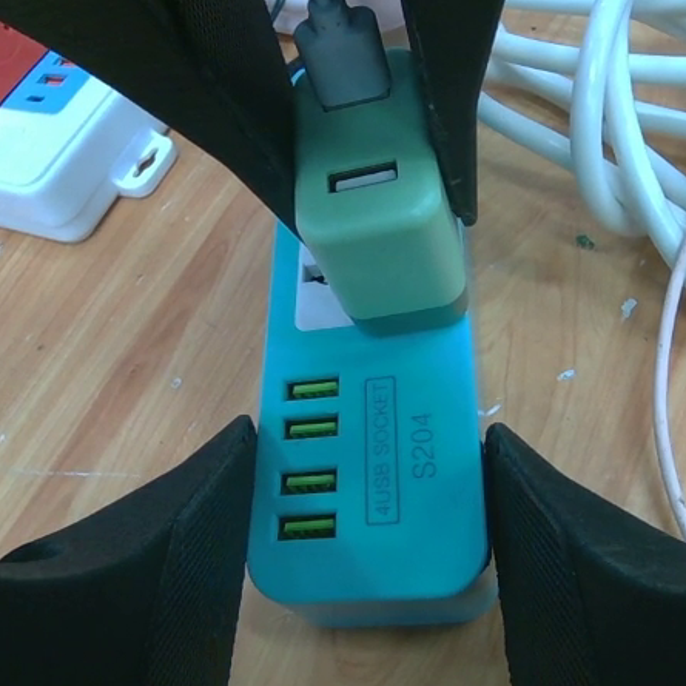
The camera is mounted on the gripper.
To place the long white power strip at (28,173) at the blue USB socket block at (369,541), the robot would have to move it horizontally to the right in the image.
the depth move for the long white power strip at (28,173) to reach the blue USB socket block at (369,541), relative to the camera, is closer
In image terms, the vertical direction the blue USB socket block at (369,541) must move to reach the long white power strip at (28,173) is up.
